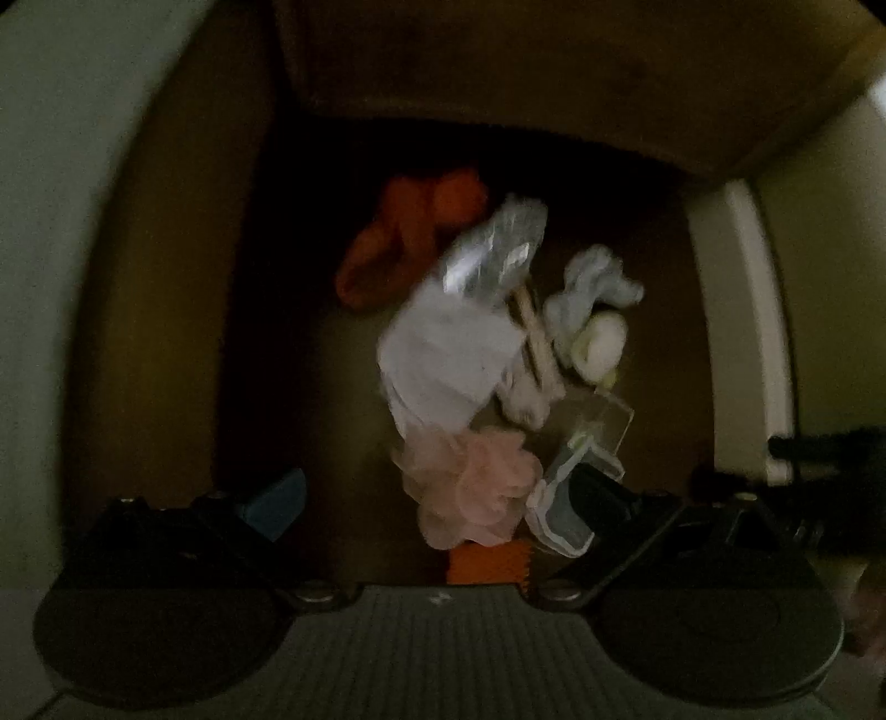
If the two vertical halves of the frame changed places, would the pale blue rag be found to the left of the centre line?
Yes.
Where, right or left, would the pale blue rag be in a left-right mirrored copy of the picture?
Left.
